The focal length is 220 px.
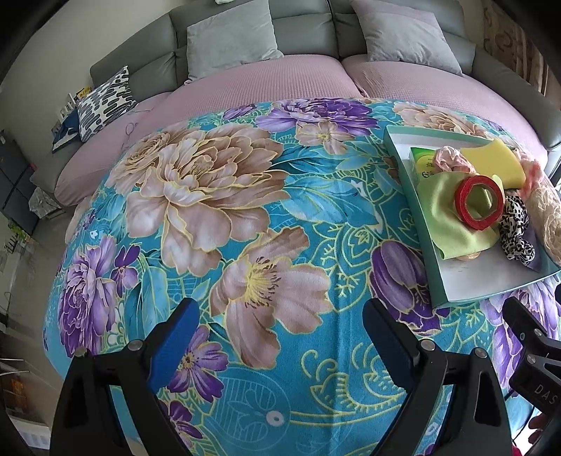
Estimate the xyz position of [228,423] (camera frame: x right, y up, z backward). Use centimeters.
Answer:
(-4.3, -15.1, -12.8)

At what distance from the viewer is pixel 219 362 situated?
158 millimetres

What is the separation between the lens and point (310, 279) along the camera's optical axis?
0.603 feet

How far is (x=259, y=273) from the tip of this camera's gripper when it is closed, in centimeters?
6.9

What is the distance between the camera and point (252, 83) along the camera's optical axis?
0.452 meters

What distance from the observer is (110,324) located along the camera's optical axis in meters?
0.191

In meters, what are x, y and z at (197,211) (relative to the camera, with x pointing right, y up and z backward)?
(-0.101, 0.037, -0.251)

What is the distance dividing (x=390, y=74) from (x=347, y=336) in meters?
0.648

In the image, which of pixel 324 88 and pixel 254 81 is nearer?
pixel 324 88

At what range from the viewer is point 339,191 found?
0.222 meters

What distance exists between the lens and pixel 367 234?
0.193 m

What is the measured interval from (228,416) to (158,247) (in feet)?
0.661

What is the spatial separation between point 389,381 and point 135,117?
105.9cm

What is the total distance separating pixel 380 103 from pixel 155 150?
0.446 m

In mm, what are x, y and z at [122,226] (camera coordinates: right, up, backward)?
(-242, 23, -268)

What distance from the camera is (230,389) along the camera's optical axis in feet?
0.476

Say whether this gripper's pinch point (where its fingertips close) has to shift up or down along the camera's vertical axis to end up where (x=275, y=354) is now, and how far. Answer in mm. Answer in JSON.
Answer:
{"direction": "down", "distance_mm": 55}

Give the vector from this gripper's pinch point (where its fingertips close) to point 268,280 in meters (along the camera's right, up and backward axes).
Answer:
(-0.010, 0.000, -0.060)

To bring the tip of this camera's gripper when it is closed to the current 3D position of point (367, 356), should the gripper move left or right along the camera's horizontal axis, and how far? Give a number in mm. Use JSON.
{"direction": "right", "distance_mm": 69}

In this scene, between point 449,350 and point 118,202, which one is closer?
point 449,350

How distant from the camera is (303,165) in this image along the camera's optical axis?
0.826 ft

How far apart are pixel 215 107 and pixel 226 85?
0.493ft

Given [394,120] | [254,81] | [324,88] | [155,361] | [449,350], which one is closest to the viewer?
[155,361]

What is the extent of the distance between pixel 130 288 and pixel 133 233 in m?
0.084

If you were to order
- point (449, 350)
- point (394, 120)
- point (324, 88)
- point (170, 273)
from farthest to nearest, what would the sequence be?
point (324, 88) → point (394, 120) → point (170, 273) → point (449, 350)

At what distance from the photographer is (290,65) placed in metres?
0.503

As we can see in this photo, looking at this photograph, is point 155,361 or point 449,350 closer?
point 155,361
